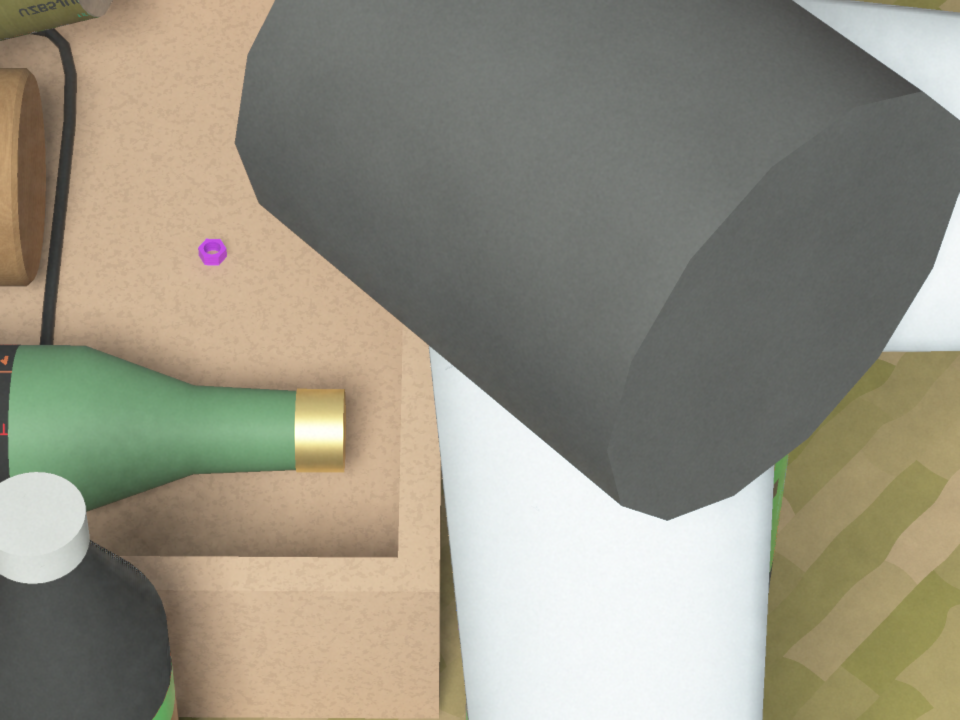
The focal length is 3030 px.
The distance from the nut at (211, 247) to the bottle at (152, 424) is 14 cm.
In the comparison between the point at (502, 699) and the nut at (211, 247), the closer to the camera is the point at (502, 699).
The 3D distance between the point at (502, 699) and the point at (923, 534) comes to 49 cm.
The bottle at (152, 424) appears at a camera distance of 106 cm.
